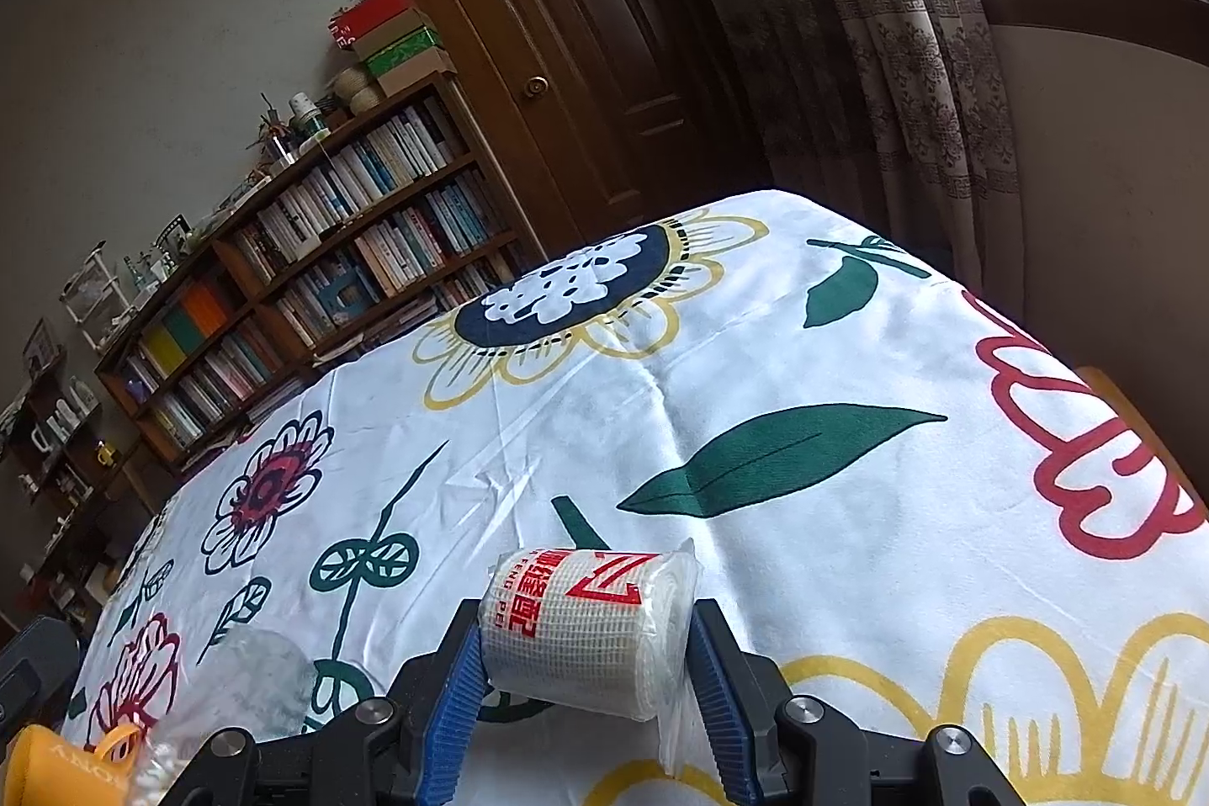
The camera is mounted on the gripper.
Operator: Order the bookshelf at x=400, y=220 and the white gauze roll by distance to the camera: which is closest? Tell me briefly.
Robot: The white gauze roll, I think.
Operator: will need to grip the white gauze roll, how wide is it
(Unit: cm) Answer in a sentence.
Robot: I'd say 4.5 cm.
